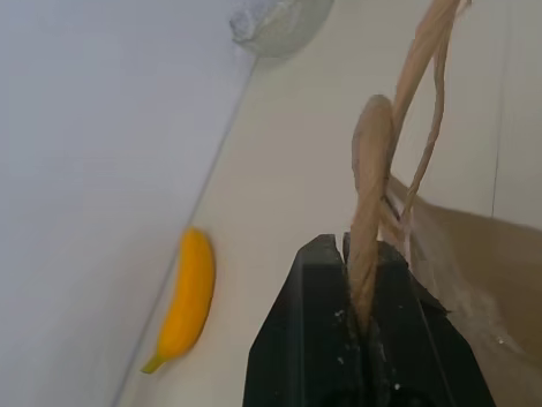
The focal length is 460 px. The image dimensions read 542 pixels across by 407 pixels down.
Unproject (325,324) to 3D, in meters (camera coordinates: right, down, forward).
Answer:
(0.008, 0.017, 0.063)

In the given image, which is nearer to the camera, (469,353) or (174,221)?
(469,353)

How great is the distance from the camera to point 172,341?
0.45 meters

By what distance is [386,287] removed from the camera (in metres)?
0.07

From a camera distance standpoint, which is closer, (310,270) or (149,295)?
(310,270)

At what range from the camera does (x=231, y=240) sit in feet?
1.68

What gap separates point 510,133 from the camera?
12.15 inches

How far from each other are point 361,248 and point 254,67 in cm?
64.6

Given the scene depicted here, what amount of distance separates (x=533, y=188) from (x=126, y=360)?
0.47 metres

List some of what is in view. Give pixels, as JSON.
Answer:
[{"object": "handle", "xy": [373, 175]}]

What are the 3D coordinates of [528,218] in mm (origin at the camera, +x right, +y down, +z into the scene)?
(159, 9, 269)

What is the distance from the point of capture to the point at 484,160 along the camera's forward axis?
1.023 ft

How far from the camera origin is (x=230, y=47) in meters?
0.66

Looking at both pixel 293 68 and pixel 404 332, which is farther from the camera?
pixel 293 68

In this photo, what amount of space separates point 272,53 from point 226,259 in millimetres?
308

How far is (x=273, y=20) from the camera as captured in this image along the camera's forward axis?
60.4cm

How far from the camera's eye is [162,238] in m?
0.58
